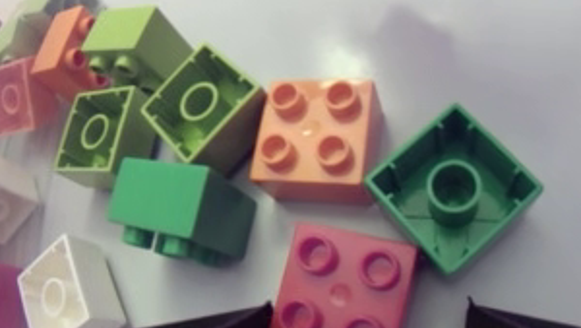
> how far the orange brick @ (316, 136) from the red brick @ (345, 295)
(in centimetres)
4.3
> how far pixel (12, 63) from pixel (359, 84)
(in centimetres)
14.1
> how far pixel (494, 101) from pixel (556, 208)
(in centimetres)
3.9
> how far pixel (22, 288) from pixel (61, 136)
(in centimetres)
7.6
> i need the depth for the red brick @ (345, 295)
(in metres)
0.101
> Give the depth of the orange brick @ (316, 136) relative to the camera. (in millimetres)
119
